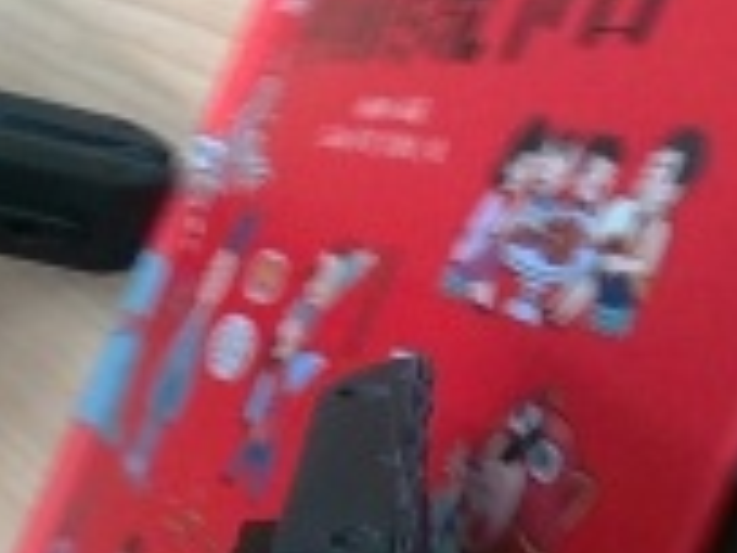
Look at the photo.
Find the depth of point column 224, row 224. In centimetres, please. Around 21.8 centimetres.
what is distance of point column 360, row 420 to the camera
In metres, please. Around 0.091 metres.
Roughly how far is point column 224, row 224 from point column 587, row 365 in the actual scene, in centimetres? Around 12.9 centimetres.
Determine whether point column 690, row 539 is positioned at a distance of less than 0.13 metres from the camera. Yes.
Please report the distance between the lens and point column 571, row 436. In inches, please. Around 3.8 inches.
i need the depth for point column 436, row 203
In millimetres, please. Around 153 millimetres.
